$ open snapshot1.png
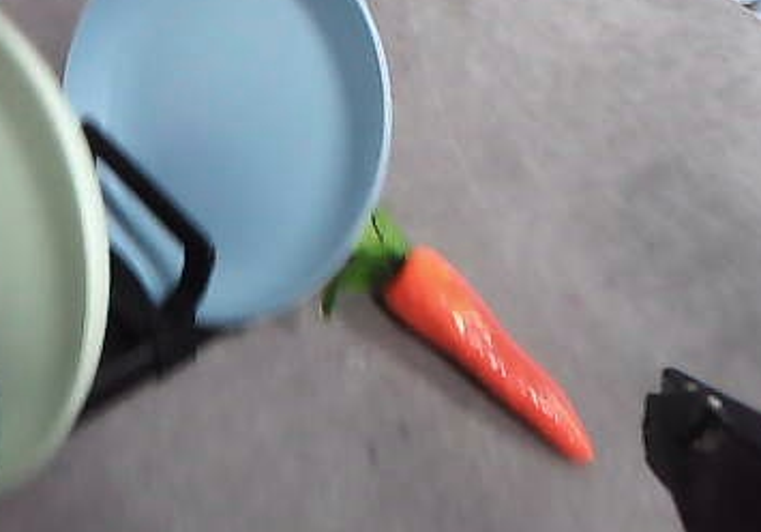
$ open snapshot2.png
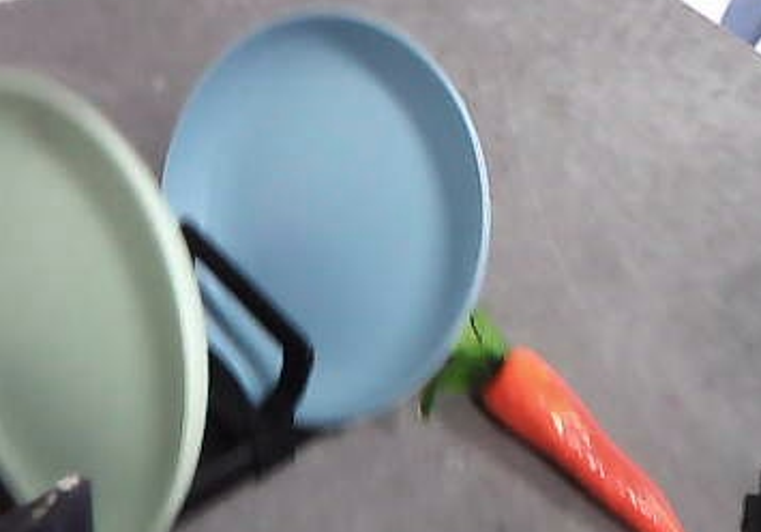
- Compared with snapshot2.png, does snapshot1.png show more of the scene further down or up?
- down
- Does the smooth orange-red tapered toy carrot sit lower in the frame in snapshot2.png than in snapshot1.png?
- yes
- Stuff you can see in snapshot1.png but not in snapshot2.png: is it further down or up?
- down
